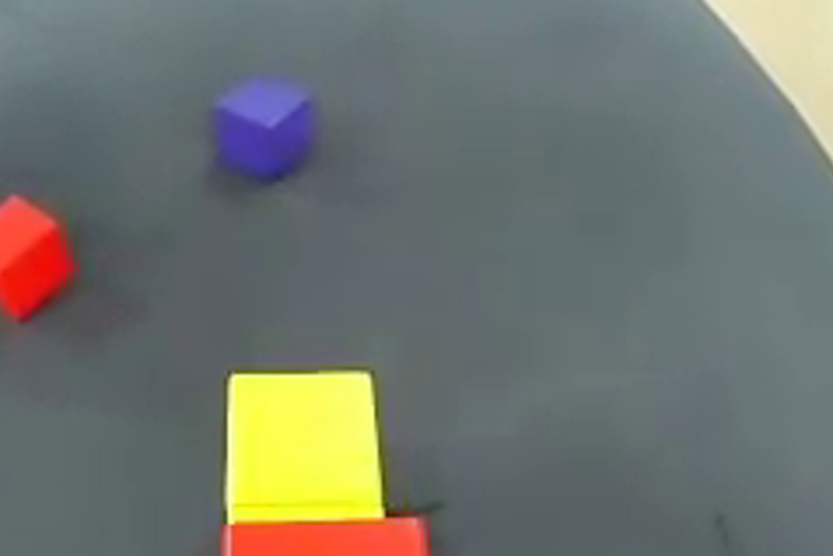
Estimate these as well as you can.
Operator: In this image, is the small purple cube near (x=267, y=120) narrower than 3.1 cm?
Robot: No
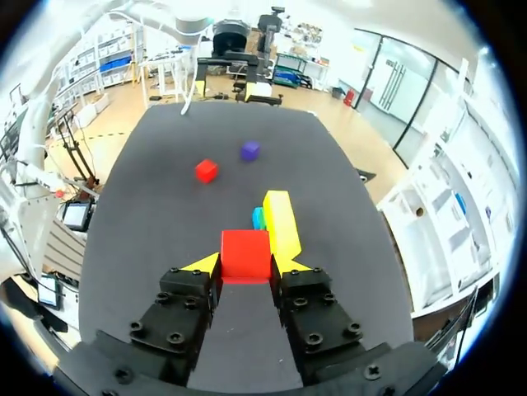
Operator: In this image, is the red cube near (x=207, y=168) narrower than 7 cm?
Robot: Yes
